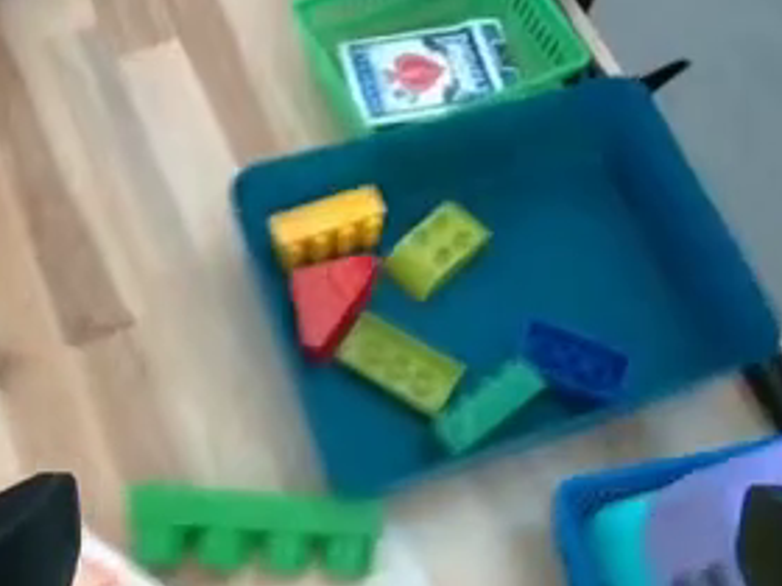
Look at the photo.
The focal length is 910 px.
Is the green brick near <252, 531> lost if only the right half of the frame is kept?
Yes

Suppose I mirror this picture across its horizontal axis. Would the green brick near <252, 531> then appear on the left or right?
Left

